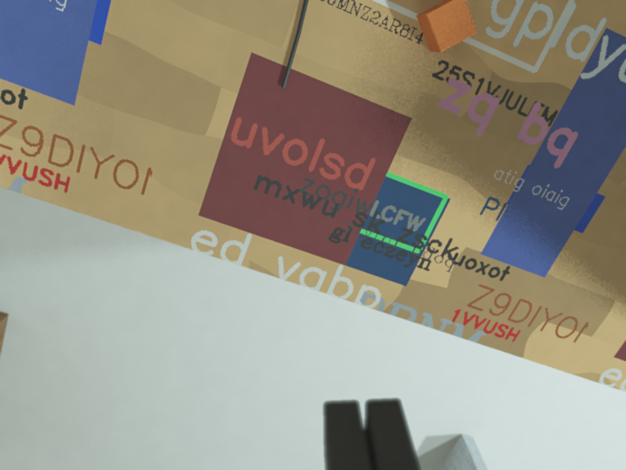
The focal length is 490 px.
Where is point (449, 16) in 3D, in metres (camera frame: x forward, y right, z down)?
(0.309, 0.086, -0.139)

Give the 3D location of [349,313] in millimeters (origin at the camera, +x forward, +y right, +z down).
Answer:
(1437, 107, 233)

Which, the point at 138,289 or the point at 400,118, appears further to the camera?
the point at 138,289

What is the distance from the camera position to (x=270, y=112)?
35.0 cm

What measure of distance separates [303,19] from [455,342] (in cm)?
133.5

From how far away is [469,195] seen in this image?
381 millimetres

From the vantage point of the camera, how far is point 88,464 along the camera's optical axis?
1.600m

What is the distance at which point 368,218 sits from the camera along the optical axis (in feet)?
1.259

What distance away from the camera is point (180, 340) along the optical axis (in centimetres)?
144.4

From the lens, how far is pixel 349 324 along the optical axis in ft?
4.760

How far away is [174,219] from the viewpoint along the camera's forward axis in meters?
0.377

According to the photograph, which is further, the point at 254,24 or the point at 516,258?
the point at 516,258

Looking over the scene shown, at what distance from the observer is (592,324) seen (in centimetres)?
43.1

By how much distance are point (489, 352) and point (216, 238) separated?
4.399ft

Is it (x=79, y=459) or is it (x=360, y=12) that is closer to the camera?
(x=360, y=12)

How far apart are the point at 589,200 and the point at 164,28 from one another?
34.4 cm

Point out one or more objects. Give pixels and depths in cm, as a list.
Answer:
- block [446,24]: 31.0 cm

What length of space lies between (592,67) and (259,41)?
239 mm
